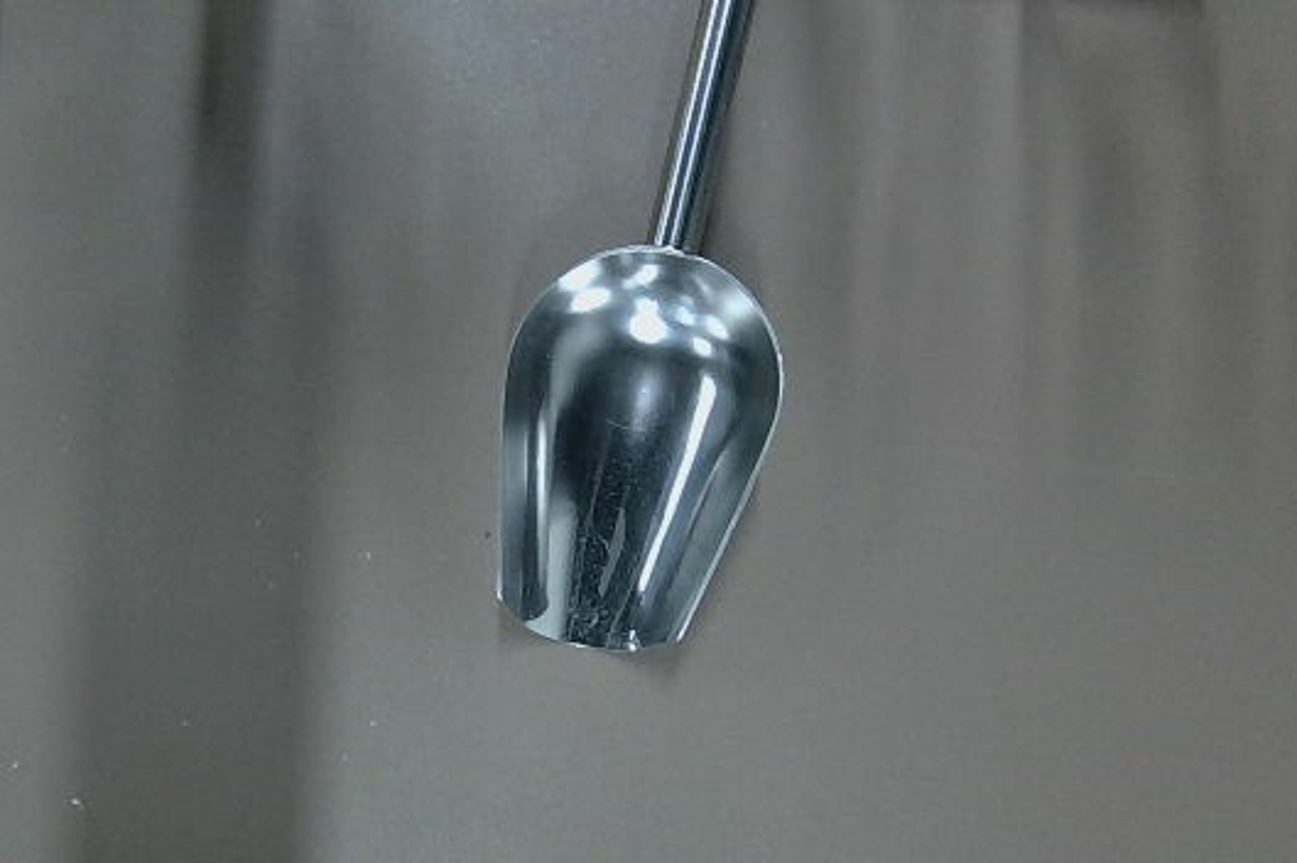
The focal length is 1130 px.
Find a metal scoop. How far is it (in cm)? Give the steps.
Location: (638, 449)
Edges: (545, 290), (770, 327)
Size in pixels = √((770 - 545)² + (327 - 290)²) = 228 px
True size ≈ 8.0 cm
Depth = focal length · true size / size in pixels = 1130 · 8.0 / 228 = 39.6 cm
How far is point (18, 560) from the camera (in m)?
0.428
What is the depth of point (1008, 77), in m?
0.447
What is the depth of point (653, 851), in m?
0.434
